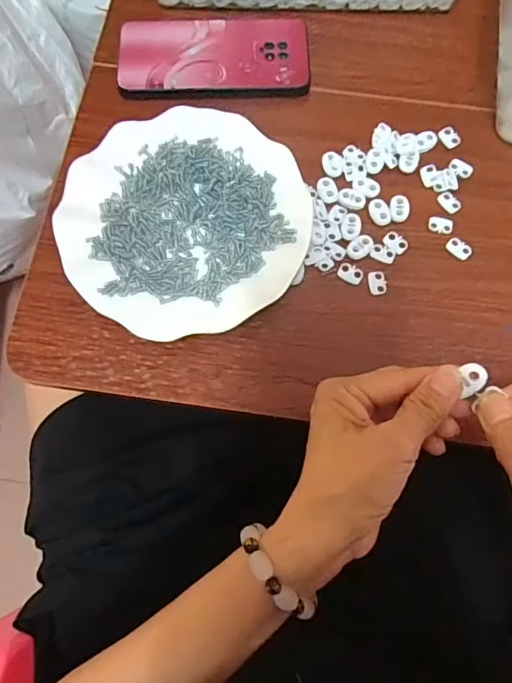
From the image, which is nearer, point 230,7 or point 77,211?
point 77,211

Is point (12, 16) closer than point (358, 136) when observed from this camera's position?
No

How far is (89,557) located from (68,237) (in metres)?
0.26

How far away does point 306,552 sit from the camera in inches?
9.65

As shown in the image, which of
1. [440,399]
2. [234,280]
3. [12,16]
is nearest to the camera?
[440,399]

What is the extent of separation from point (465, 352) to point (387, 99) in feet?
0.77

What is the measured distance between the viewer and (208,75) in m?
0.43

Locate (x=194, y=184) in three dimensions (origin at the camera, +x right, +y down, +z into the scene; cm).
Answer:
(-4.9, -12.4, 39.5)

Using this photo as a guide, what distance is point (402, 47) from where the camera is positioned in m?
0.46

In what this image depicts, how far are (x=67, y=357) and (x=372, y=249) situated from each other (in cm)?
24.5

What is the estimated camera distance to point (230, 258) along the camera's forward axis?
0.38m

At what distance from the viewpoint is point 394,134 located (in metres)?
0.41

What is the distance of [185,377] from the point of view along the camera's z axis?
362mm

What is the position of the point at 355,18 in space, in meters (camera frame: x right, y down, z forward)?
(0.093, -0.300, 0.464)

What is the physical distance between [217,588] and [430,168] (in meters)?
0.35

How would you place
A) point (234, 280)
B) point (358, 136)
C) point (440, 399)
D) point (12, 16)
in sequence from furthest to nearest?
point (12, 16) > point (358, 136) > point (234, 280) > point (440, 399)

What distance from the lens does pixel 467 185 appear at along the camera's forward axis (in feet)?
1.33

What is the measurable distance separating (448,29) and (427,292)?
0.866 feet

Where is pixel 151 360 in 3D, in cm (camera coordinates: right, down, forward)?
(-7.6, 1.4, 36.5)

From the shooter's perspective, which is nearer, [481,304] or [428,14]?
[481,304]

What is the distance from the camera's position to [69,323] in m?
0.37

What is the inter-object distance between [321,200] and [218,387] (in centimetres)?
17.0

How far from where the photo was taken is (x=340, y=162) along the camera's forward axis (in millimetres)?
409
